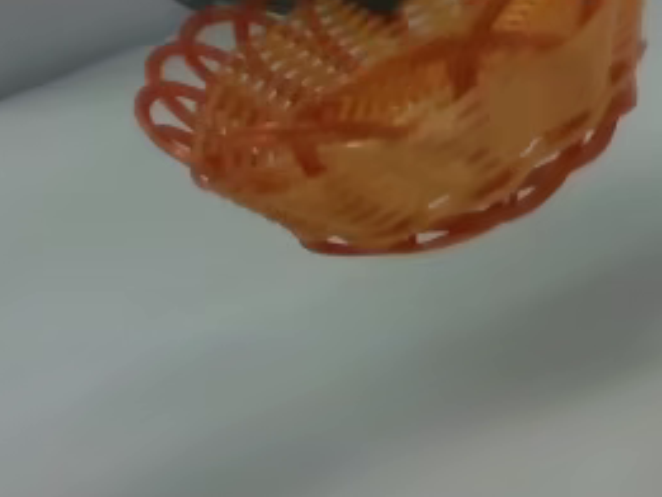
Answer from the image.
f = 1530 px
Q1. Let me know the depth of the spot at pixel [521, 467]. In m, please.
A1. The spot at pixel [521, 467] sits about 0.404 meters away.

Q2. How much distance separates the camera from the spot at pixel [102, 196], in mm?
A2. Somewhere near 662 millimeters.

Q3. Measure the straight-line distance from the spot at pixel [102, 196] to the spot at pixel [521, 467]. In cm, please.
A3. It comes to 30.8 centimeters.

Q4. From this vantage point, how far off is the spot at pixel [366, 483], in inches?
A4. I'd say 16.4 inches.

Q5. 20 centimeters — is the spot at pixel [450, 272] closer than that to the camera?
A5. no

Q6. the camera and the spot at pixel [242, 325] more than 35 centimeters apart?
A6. yes

